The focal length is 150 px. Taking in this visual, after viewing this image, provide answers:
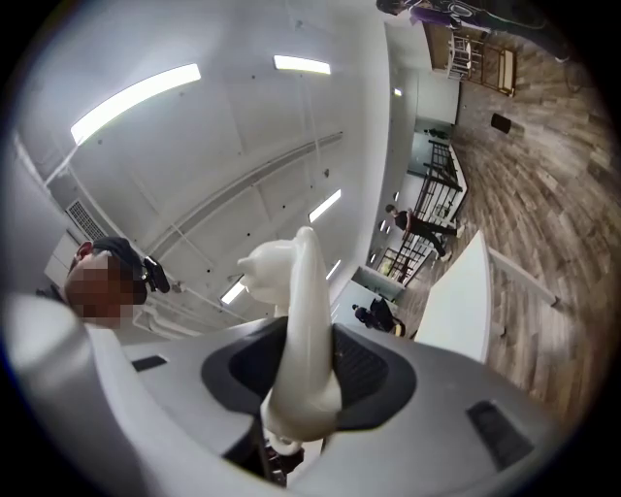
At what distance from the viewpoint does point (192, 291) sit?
167.5 cm

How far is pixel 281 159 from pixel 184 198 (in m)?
1.784

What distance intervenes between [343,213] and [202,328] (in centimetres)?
542.3

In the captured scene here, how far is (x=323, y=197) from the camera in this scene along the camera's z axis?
14.393 feet

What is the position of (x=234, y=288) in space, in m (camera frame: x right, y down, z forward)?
(-1.170, 0.671, 2.100)

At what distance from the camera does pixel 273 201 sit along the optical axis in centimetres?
302.4

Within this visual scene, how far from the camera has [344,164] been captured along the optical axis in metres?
3.980

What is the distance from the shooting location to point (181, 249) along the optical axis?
6.335 ft

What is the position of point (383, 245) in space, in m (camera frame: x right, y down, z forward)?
(3.646, -0.050, 6.632)

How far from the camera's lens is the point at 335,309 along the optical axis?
18.391ft

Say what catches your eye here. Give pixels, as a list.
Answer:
- soap dish (299, 321)

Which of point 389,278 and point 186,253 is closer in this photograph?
point 186,253

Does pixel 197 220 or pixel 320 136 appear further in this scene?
pixel 320 136

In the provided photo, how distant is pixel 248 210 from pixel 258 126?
1489 mm

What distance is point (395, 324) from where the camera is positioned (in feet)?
6.724

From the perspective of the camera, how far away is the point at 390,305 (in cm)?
511.3

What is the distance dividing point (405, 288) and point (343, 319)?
2.913m

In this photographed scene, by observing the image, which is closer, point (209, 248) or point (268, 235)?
point (209, 248)
